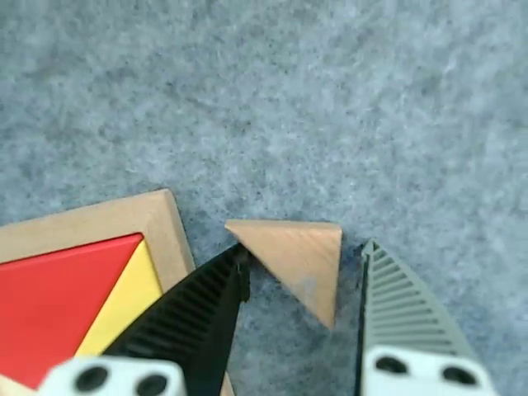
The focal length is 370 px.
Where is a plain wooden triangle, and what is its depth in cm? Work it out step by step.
Location: (299, 255)
Opposite edges: (276, 277), (330, 222)
Span in pixels = sqrt((330 - 276)**2 + (277 - 222)**2) = 77 px
Physical span ~ 2.3 cm
Distance from the camera = focal length * physical span / span in pixels = 370 * 2.3 / 77 = 11.1 cm
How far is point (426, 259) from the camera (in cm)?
12.1
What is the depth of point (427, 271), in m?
0.122
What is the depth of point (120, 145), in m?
0.113
